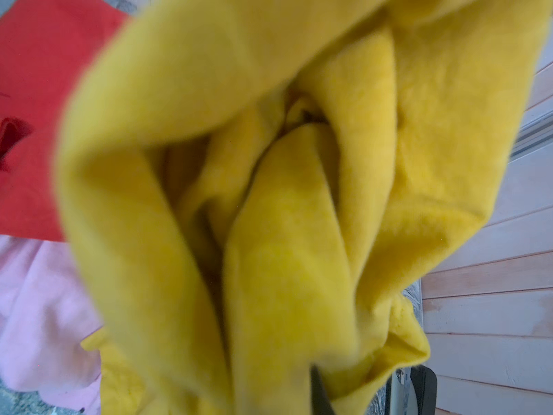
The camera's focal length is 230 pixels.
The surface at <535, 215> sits 42 centimeters from the camera.
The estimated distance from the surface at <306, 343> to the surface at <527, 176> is 63 centimeters.
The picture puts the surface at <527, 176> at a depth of 46 centimeters.
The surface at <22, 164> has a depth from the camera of 17 centimeters.
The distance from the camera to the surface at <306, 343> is 6 centimeters.
